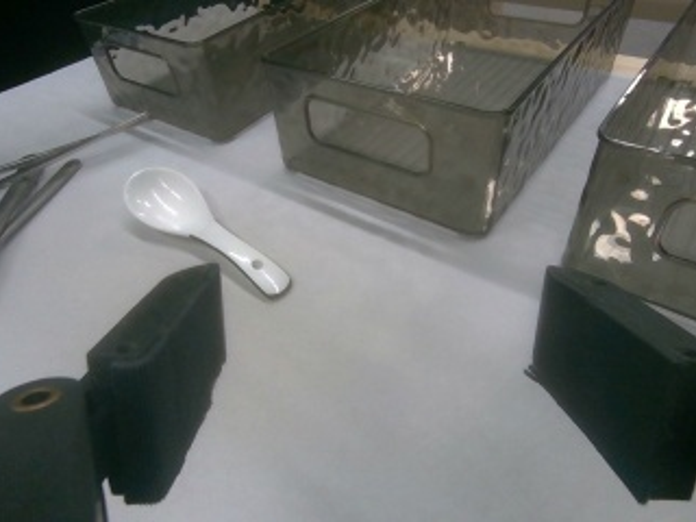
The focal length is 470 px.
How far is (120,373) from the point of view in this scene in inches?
2.44

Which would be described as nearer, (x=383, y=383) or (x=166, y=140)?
(x=383, y=383)

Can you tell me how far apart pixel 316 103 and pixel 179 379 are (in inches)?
9.00

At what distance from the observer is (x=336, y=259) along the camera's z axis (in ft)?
0.864

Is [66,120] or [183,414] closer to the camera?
[183,414]

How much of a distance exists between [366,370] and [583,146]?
230 mm

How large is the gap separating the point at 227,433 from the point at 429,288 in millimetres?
119

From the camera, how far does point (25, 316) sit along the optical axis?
0.810ft

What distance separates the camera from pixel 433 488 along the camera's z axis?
175 mm

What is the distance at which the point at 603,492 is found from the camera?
170 millimetres

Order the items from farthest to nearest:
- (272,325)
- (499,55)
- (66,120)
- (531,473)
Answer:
(499,55) > (66,120) > (272,325) > (531,473)

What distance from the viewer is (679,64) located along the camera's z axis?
1.228 ft

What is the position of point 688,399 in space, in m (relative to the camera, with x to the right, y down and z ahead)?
(0.048, 0.020, 0.068)

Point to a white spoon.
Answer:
[190, 227]

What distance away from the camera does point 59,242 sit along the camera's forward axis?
0.290 m

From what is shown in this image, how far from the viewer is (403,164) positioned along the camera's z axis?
0.865 feet

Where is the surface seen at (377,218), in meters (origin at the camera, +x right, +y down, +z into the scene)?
(0.018, -0.026, 0.286)

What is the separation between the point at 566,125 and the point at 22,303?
1.179ft
